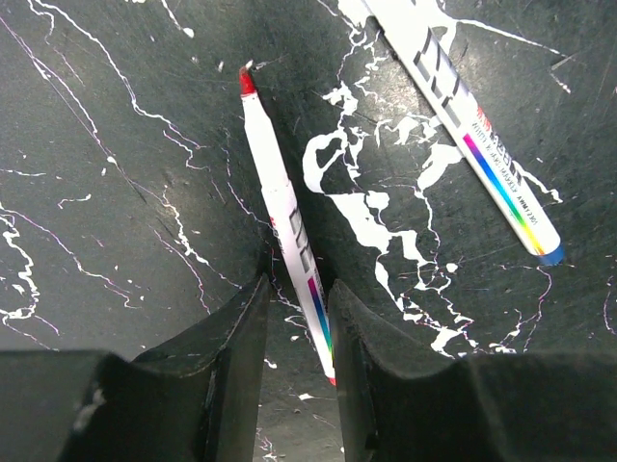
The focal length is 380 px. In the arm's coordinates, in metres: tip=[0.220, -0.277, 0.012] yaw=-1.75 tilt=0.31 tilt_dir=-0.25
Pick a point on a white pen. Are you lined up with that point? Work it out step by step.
White pen: pixel (277, 188)
Where the gripper would land: (297, 281)
Gap right in the picture ≈ -0.006 m
Gap up in the picture ≈ 0.044 m
Picture right, in the arm's axes = (cos(yaw), sin(yaw)) = (cos(-1.75), sin(-1.75)) = (-0.178, -0.984)
Picture up, in the arm's axes = (-sin(yaw), cos(yaw)) = (0.984, -0.178)
Move = gap right × picture right + gap up × picture up = -0.006 × (-0.178, -0.984) + 0.044 × (0.984, -0.178) = (0.044, -0.002) m
Target = tip + move = (0.220, -0.277) + (0.044, -0.002) = (0.264, -0.279) m
Distance to move = √(0.044² + (-0.002)²) = 0.044 m
Lined up (within 0.02 m)? 0.044 ≥ 0.02, so no
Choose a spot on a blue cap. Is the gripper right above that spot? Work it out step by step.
Blue cap: pixel (551, 259)
Where the gripper would land: (297, 281)
Gap right in the picture ≈ 0.089 m
Gap up in the picture ≈ 0.017 m
Picture right, in the arm's axes = (cos(yaw), sin(yaw)) = (cos(-1.75), sin(-1.75)) = (-0.178, -0.984)
Picture up, in the arm's axes = (-sin(yaw), cos(yaw)) = (0.984, -0.178)
Move = gap right × picture right + gap up × picture up = 0.089 × (-0.178, -0.984) + 0.017 × (0.984, -0.178) = (0.001, -0.091) m
Target = tip + move = (0.220, -0.277) + (0.001, -0.091) = (0.221, -0.368) m
Distance to move = √(0.001² + (-0.091)²) = 0.091 m
Lined up (within 0.02 m)? 0.091 ≥ 0.02, so no
